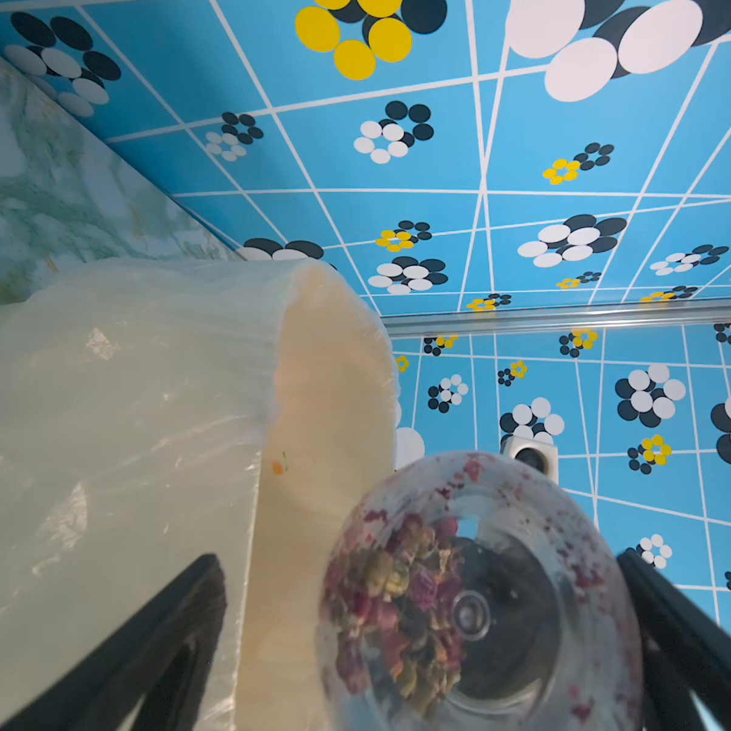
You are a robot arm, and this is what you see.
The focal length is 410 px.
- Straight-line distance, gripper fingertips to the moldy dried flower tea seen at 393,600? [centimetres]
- 1.3 cm
